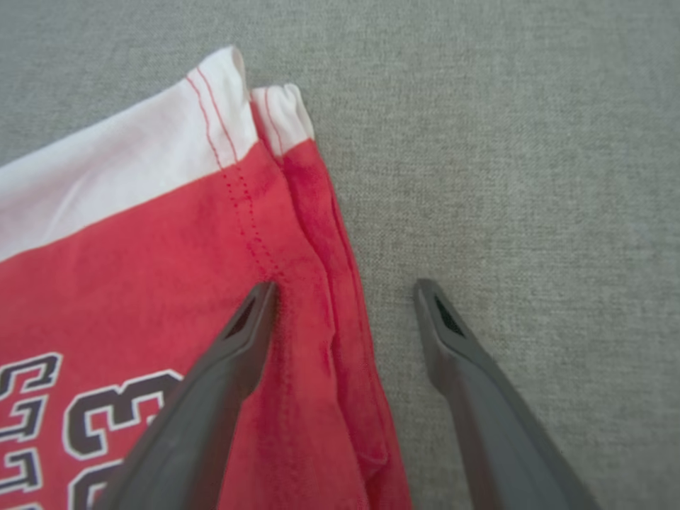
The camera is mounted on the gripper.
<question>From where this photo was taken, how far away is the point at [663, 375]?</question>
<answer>It's roughly 0.077 m from the lens.</answer>
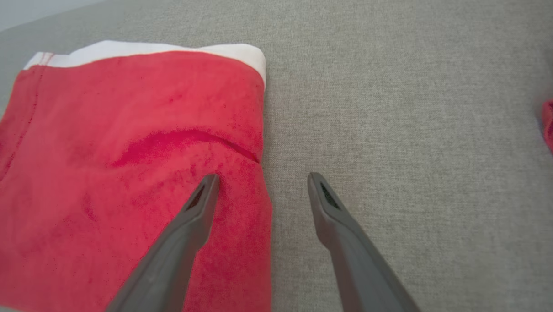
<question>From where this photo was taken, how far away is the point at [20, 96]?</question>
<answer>It's roughly 0.138 m from the lens.</answer>
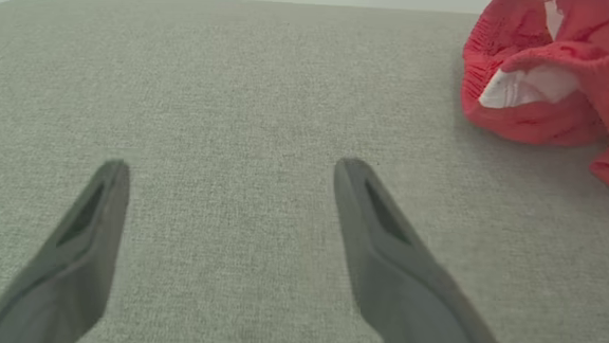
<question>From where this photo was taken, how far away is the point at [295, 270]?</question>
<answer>It's roughly 0.231 m from the lens.</answer>
